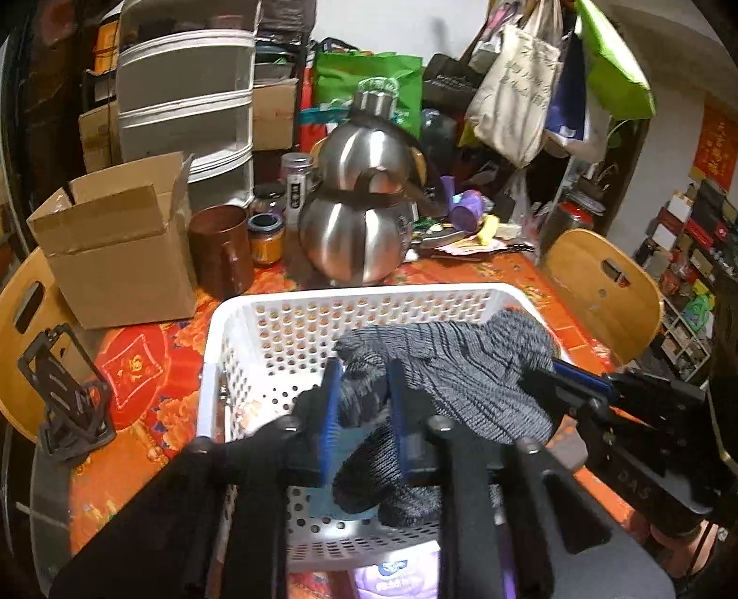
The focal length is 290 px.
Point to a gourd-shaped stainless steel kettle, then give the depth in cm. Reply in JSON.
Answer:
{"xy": [361, 219], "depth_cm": 35.7}

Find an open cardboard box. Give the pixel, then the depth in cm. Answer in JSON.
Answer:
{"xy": [119, 243], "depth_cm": 23.6}

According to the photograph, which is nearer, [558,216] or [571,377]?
[571,377]

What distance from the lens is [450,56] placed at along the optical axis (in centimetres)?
99.0

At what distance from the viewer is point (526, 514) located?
0.048m

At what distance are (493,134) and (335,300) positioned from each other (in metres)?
0.731

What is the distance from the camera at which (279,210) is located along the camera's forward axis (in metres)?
0.464

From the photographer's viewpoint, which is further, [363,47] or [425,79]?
[425,79]

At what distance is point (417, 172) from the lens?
1.186 feet

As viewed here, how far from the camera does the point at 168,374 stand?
289 millimetres

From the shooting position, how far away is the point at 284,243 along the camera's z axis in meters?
0.505

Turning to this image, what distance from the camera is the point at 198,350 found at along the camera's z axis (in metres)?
0.323

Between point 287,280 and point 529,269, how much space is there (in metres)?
0.522

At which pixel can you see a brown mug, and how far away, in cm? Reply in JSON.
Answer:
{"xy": [221, 251], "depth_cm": 34.5}

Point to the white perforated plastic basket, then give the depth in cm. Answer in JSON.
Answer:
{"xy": [257, 318], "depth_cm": 24.7}

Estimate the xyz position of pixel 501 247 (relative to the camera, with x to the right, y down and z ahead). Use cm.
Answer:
(27.2, -10.5, 55.0)

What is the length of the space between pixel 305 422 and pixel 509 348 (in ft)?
0.452

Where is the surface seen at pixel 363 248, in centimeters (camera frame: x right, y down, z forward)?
(-0.7, -6.5, 36.5)

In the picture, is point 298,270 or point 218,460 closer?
point 218,460

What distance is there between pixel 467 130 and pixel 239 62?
0.923 metres

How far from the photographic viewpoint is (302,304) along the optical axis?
0.834 ft
